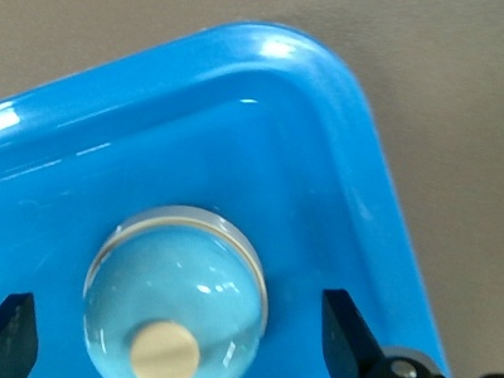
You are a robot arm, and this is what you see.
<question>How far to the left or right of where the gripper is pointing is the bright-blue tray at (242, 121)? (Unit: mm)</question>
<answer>22 mm to the right</answer>
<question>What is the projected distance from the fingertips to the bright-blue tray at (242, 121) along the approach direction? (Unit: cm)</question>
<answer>1.7 cm</answer>
